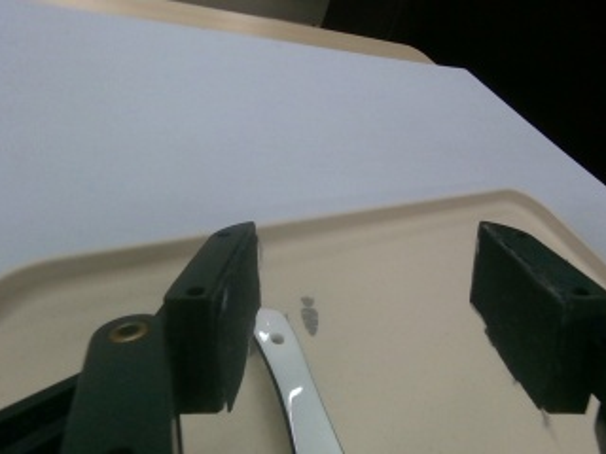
Operator: From where this photo was taken, how far away is the spoon at pixel (296, 388)? No need to be exact. Write numbers in words.
Robot: one hundred fifty-four millimetres
Operator: distance from camera to the spot at pixel (425, 161)? No need to be exact. Write numbers in words.
Robot: three hundred thirty-two millimetres
Operator: The spoon at pixel (296, 388) is how far from the spot at pixel (137, 184)? No need to be exact. Write numbers in words.
Robot: one hundred twenty-four millimetres
Operator: which one closer to camera, the spot at pixel (502, 104) or the spot at pixel (55, 137)?
Robot: the spot at pixel (55, 137)
Operator: Find the depth of the spot at pixel (303, 430). No need to be exact. Write numbers in words.
Robot: one hundred forty-four millimetres
Operator: Between the spot at pixel (137, 184) and the spot at pixel (565, 165), how much farther out is the latter? No need to be exact. Write numbers in words.
Robot: two hundred fifty-five millimetres
Operator: Depth to the spot at pixel (529, 207), please. No need to be exact. Write numbers in words.
Robot: three hundred twenty-nine millimetres
Operator: How long would a straight line from the spot at pixel (303, 430) to the spot at pixel (425, 161) be? No need to be exact. Write numbers in words.
Robot: two hundred forty-seven millimetres
